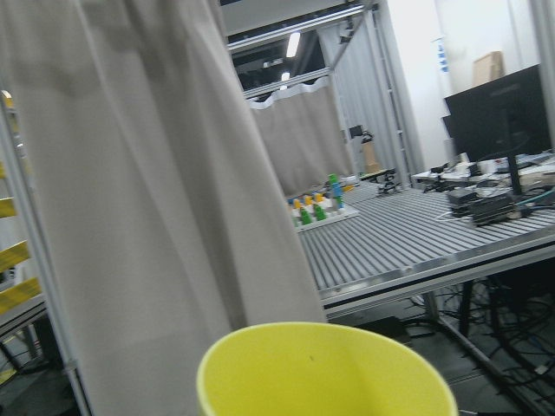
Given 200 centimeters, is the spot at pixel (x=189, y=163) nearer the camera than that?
yes

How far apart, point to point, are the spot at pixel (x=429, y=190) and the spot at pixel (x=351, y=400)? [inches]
67.7

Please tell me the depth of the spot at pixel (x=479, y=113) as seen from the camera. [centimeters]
159.7

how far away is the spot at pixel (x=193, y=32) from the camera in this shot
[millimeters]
785

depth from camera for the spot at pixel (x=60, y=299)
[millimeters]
876

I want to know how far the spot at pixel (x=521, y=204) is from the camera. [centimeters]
105.5

